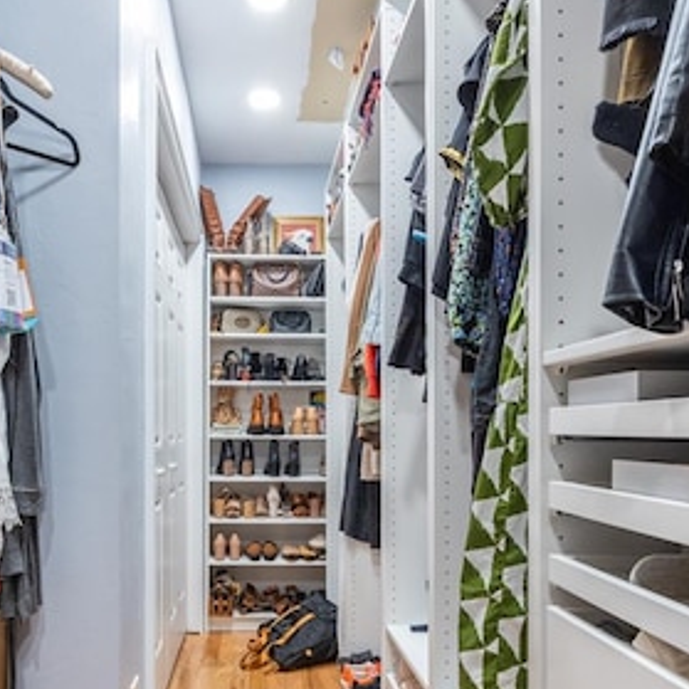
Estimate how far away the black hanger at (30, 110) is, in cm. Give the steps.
Endpoints: (0, 87), (81, 154)
Actual size ≈ 24.0 cm
Apparent size = √((81 − 0)² + (154 − 87)²) = 105 px
Focal length ≈ 740 px
Depth = focal length × actual size ÷ apparent size = 740 × 24.0 ÷ 105 = 169.1 cm
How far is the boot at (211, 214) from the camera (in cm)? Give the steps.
Endpoints: (204, 186), (220, 249)
Actual size ≈ 36.4 cm
Apparent size = √((220 − 204)² + (249 − 186)²) = 65 px
Depth = focal length × actual size ÷ apparent size = 740 × 36.4 ÷ 65 = 414.4 cm
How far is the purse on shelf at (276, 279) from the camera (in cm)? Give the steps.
Endpoints: (249, 278), (304, 278)
Actual size ≈ 31.3 cm
Apparent size = 304 − 249 = 55 px
Depth = focal length × actual size ÷ apparent size = 740 × 31.3 ÷ 55 = 421.1 cm
